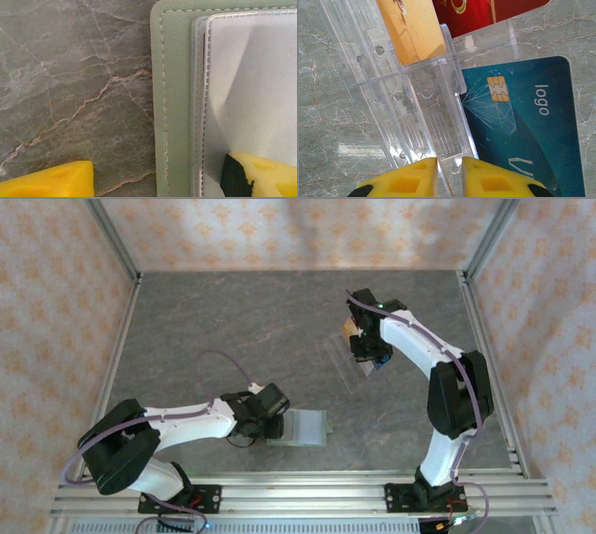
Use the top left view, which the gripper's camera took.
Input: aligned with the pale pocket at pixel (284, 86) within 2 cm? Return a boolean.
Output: false
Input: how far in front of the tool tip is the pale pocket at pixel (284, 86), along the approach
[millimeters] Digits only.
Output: 12
